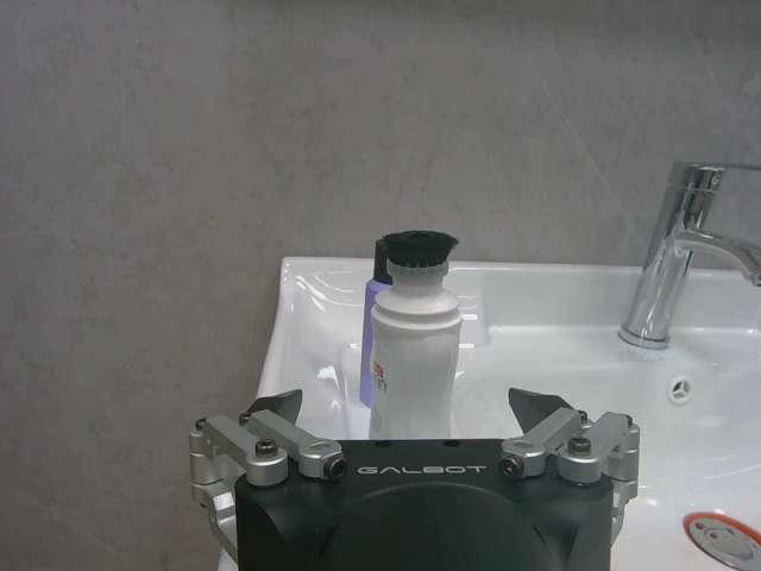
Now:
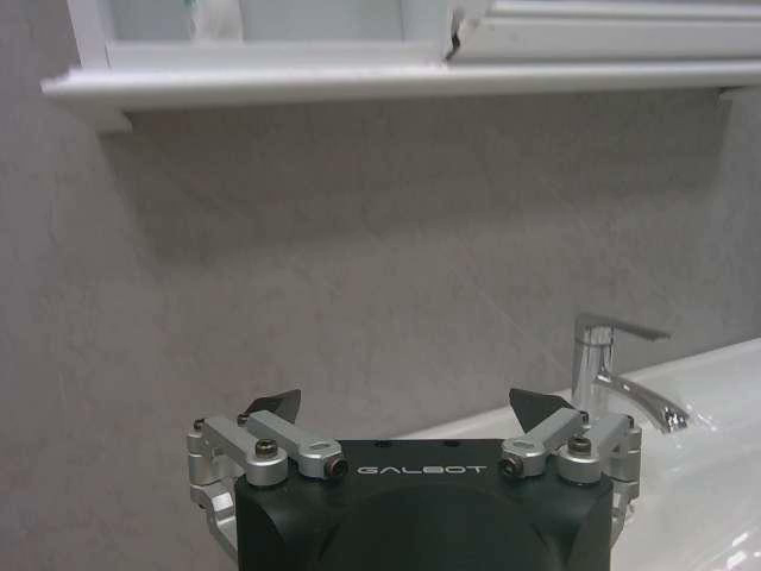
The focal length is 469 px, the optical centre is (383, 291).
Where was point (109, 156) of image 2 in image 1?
out of view
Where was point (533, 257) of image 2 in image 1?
[637, 96]
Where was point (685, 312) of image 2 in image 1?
out of view
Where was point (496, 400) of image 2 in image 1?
[558, 255]
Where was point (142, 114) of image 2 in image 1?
out of view
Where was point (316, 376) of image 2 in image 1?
[372, 168]
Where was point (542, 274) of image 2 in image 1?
[644, 120]
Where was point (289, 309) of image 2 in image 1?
[357, 84]
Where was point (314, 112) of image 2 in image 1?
out of view
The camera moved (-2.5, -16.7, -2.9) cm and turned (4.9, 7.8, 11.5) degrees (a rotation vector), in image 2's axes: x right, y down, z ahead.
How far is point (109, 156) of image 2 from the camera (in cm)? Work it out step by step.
Match in image 1: out of view, so can't triangulate
Estimated depth ≈ 41.5 cm
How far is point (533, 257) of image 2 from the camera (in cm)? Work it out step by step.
Match in image 1: (637, 96)
Lens distortion: small
Without the rotation = (637, 96) rotated by (-4.9, -7.8, -11.5) degrees = (518, 114)
Disparity in y = 114 - 257 = -143 px
Pixels from centre = 114 - 291 = -177 px
Depth = (focal length · move down - pixels from centre · move ahead) / disparity = (469 · (-16.7) - (-177) · (-2.9)) / (-143) = (-7832.3 - 513.3) / (-143) = -8345.6 / (-143) = 58.4 cm
